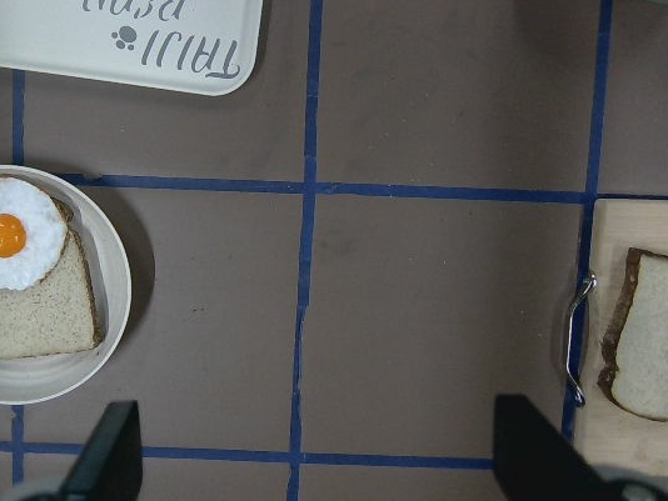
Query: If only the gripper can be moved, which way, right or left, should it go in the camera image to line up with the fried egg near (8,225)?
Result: Left
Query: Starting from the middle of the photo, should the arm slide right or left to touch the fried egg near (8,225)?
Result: Left
